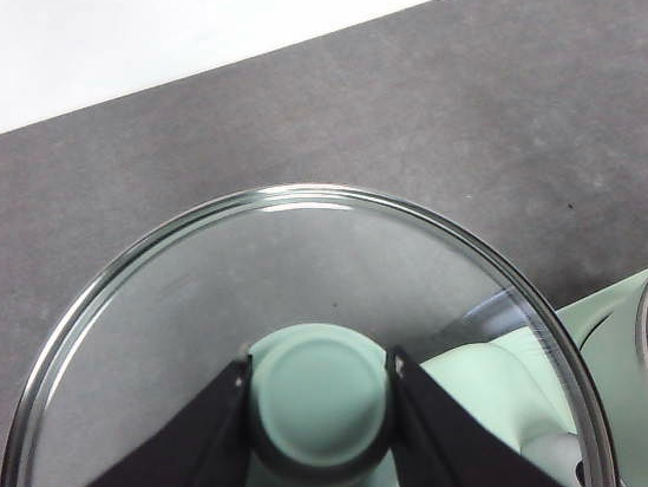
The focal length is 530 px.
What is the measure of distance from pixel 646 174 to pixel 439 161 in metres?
0.18

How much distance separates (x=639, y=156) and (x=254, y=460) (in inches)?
19.78

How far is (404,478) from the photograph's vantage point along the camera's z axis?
0.341 ft

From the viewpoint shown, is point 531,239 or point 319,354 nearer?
point 319,354

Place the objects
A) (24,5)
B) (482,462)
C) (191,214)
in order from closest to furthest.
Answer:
(482,462) < (191,214) < (24,5)

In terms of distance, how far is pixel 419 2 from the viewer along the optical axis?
60.0 centimetres

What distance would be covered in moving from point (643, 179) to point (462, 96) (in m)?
0.18

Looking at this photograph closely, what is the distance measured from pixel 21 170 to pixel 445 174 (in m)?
0.38

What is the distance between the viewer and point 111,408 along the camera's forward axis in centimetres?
14.8

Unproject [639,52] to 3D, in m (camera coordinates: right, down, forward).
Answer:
(0.328, -0.199, 0.562)

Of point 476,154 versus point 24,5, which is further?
point 476,154

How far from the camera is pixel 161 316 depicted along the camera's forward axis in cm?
15.8

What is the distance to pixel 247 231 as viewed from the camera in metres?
0.17

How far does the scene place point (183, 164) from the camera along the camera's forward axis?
1.588ft

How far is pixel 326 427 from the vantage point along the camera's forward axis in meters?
0.10

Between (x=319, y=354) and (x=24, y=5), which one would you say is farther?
(x=24, y=5)

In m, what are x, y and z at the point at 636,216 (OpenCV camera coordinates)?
(0.266, -0.023, 0.460)

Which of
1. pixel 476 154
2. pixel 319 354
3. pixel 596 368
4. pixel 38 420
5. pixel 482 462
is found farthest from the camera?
pixel 476 154

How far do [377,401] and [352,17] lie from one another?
1.777ft

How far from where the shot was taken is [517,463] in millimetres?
76

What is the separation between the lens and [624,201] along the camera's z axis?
1.534 ft

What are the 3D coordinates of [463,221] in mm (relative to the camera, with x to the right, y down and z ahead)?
(118, -19, 455)

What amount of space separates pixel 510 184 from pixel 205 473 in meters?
0.44
